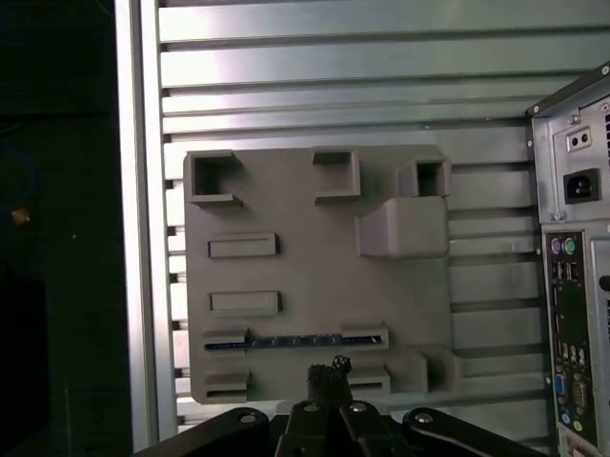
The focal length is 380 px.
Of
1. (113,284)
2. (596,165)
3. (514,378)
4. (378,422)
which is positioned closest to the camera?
(378,422)

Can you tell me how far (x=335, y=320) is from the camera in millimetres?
312

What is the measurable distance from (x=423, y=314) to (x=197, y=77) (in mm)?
279

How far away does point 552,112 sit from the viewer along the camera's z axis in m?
0.31

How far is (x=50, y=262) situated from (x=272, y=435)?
1262mm

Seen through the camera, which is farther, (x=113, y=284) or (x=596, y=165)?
(x=113, y=284)

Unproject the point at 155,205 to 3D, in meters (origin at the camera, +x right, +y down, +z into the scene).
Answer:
(-0.125, -0.024, 0.320)

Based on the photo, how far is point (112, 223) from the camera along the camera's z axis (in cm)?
113.2

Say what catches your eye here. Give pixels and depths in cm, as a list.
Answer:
- grey fixture [305, 209]: 31.5 cm

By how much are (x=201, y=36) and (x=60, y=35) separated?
1.16m

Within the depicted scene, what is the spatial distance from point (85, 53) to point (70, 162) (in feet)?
1.13

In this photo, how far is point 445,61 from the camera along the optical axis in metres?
0.33

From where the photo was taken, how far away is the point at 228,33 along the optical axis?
32.6 centimetres

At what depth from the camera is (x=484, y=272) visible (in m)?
0.32

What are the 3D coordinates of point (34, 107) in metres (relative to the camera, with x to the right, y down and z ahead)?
(-0.825, -0.389, 1.146)

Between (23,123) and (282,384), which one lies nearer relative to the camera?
(282,384)

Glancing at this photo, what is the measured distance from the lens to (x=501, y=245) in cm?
32.6

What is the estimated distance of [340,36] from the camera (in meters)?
0.33
